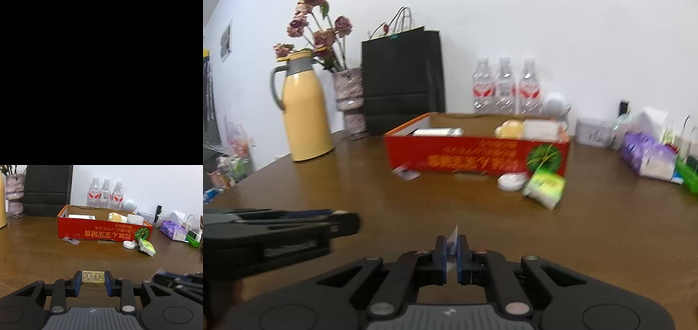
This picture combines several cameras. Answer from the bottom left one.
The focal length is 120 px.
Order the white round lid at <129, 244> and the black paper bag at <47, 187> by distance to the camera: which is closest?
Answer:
white round lid
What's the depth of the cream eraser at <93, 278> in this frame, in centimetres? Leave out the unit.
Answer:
12.6
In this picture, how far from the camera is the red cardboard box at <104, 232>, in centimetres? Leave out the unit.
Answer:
38.3
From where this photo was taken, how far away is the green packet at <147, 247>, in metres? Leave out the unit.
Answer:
0.349
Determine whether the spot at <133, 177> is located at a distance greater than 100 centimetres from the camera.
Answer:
nope
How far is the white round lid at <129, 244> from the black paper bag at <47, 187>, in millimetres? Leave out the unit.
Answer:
470
